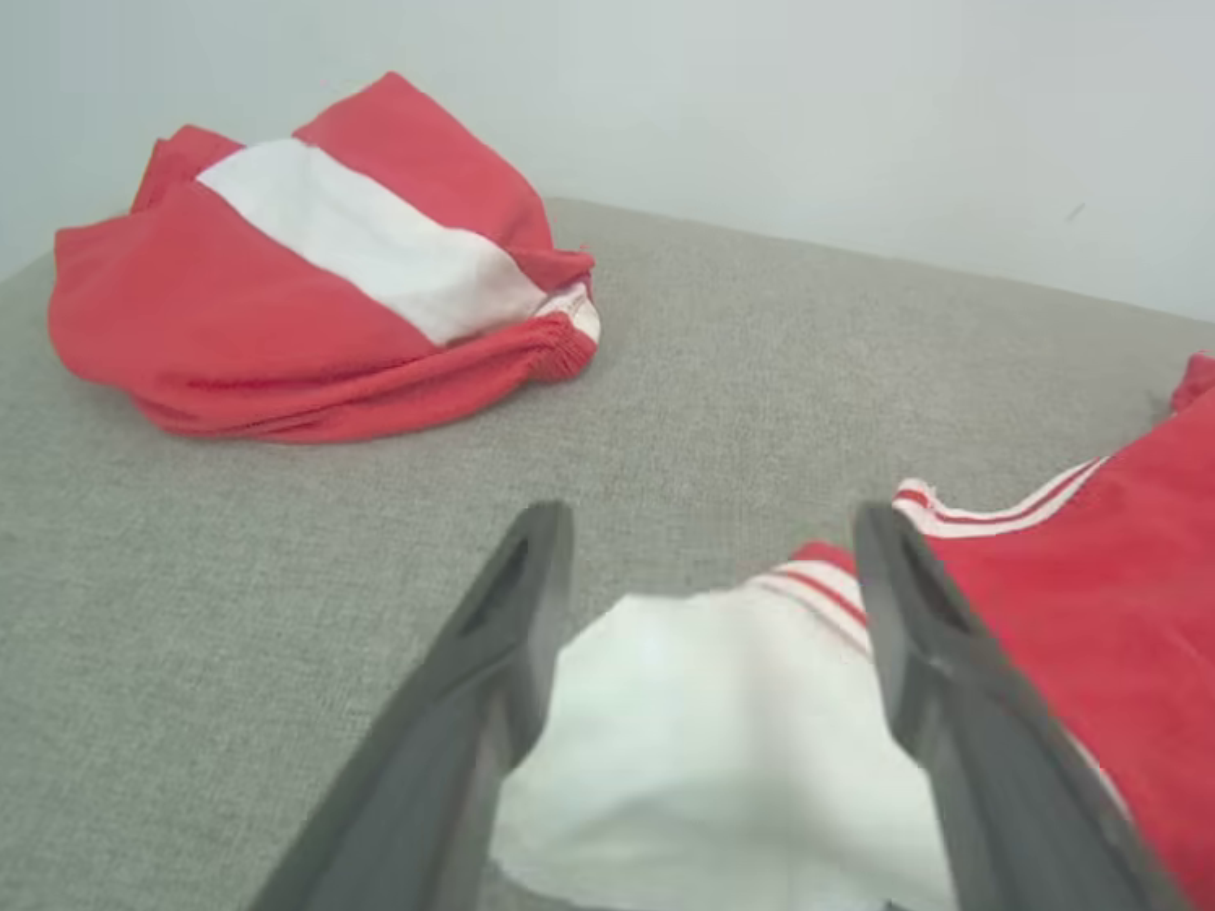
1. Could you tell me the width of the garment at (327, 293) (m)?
Just about 0.170 meters.
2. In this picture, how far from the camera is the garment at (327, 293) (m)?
Its depth is about 0.252 meters.
